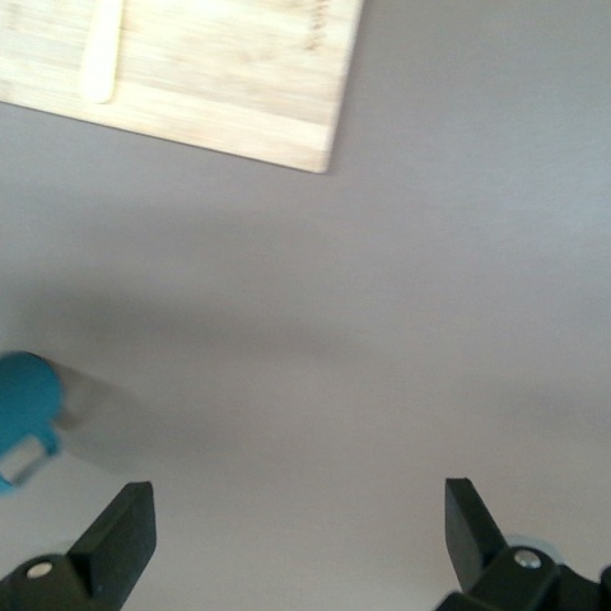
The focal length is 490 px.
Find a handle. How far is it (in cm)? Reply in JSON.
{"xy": [96, 85], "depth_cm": 39.1}
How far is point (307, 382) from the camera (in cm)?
44.7
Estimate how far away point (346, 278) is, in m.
0.425
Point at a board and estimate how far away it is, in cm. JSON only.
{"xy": [241, 77], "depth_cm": 38.1}
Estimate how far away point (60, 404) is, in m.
0.460
